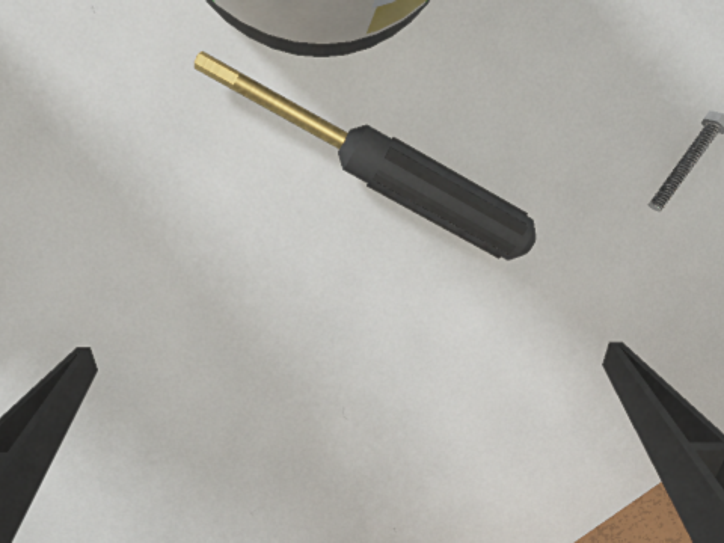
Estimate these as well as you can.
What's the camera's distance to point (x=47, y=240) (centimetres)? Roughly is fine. Approximately 14 cm.
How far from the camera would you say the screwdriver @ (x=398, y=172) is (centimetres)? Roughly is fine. Approximately 13 cm.
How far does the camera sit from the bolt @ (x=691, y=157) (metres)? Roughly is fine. Approximately 0.14 m.
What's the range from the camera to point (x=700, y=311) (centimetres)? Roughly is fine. Approximately 16 cm.
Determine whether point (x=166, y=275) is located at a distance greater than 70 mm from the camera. Yes.
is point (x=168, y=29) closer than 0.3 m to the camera Yes.
